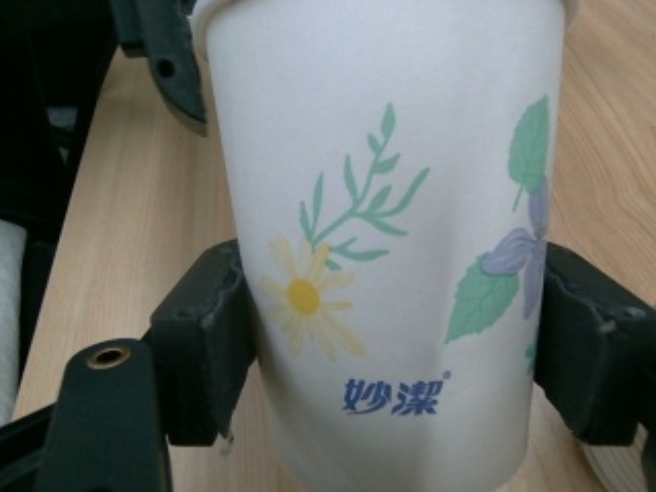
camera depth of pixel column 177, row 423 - 0.074 meters
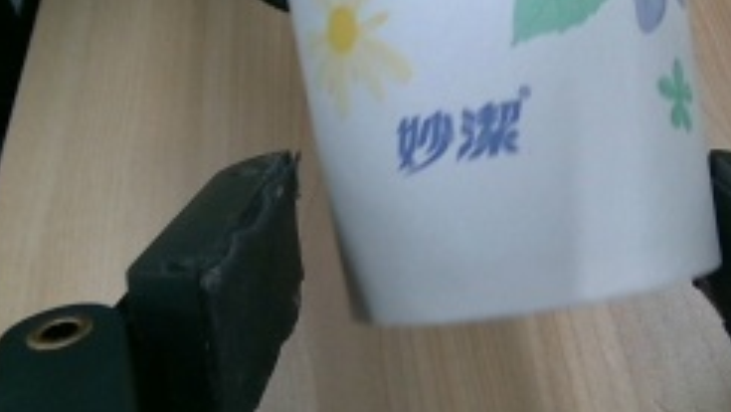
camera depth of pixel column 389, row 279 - 0.083 meters
